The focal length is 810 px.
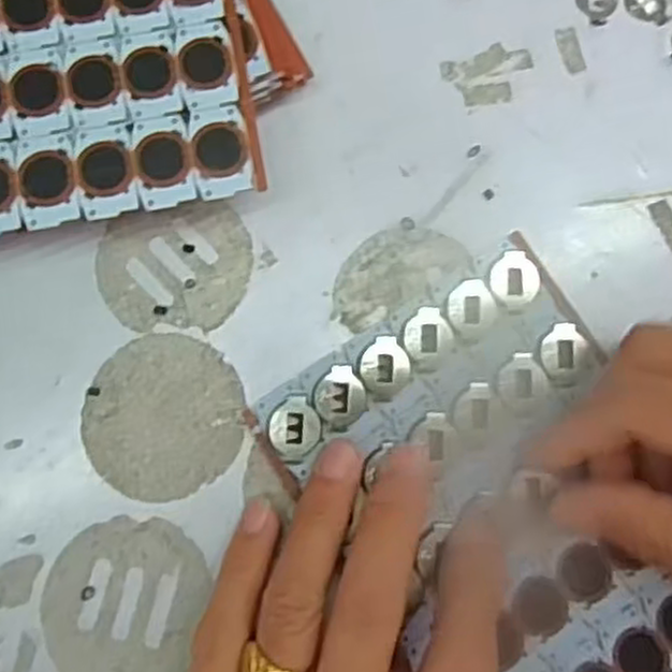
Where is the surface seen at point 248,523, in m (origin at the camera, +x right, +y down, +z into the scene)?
(-0.029, 0.058, 0.273)

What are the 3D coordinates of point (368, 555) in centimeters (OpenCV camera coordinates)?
(0.9, 6.1, 24.9)

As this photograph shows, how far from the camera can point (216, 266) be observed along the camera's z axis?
0.286 meters

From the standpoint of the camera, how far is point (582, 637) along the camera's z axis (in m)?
0.282

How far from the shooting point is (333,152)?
292mm

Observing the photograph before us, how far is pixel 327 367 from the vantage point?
0.919ft

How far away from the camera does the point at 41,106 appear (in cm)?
24.8

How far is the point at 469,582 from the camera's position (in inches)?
10.02

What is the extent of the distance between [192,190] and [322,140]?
0.215ft

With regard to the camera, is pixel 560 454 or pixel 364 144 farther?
pixel 364 144

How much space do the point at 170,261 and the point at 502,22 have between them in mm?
157

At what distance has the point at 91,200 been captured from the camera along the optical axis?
9.67 inches

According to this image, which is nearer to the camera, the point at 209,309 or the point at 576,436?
the point at 576,436

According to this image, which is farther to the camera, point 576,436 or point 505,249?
point 505,249

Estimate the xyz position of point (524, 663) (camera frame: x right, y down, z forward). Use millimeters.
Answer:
(59, 101, 279)

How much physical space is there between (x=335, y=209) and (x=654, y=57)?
0.139 meters

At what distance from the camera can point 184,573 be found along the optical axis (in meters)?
0.278

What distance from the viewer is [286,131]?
29.2 centimetres

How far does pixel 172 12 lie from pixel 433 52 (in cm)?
10.2

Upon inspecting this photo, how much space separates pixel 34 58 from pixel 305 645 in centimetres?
19.8

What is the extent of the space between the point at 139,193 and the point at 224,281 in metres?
0.051
